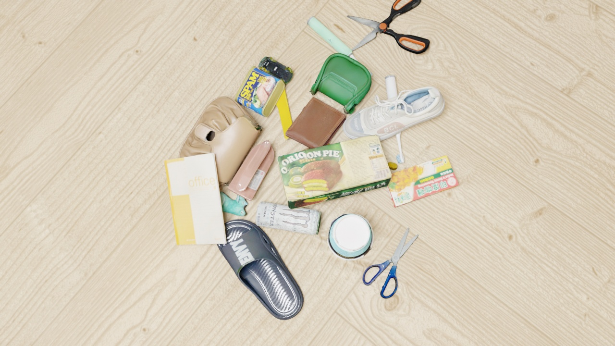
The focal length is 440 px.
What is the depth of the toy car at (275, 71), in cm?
111.2
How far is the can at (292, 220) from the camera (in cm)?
102.1
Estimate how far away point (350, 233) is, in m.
0.917
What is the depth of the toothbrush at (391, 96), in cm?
107.1
